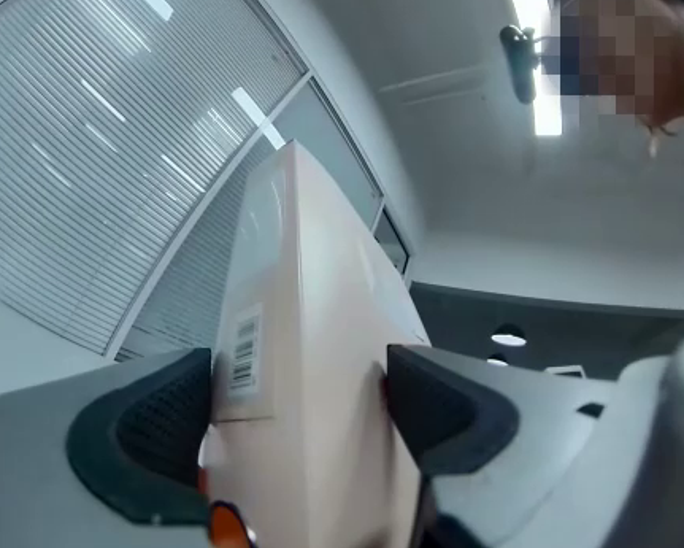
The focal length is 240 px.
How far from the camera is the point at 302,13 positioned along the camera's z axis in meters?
0.878

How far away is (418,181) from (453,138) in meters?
0.663

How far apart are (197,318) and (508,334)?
12.425 ft

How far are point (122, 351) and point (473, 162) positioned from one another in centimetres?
336.8

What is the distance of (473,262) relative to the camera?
7.797 feet

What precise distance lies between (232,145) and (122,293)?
70.6cm

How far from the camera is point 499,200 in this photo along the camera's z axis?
2.479 metres

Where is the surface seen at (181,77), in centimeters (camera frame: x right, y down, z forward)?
(-57.2, -71.2, 56.2)

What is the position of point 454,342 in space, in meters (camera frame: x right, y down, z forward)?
(2.328, 1.443, 4.909)

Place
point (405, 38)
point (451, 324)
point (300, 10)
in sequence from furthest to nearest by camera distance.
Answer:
point (451, 324)
point (405, 38)
point (300, 10)

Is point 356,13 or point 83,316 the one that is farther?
point 356,13

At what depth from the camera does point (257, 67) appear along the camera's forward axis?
798mm

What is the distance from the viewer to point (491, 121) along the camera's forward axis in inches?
78.22

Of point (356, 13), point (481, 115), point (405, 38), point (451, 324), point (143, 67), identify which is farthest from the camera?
point (451, 324)

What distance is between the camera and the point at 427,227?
108.77 inches

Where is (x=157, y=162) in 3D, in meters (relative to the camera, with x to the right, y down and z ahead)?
(-0.619, -0.361, 0.600)

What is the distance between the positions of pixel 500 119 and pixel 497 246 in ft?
4.182

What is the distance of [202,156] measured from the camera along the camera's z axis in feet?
2.368

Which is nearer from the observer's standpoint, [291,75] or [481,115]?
[291,75]

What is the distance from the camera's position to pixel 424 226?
2704mm

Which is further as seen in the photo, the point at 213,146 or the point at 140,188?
the point at 213,146

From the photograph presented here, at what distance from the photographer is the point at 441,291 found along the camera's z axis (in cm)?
250.3

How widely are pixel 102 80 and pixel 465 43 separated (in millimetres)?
2495
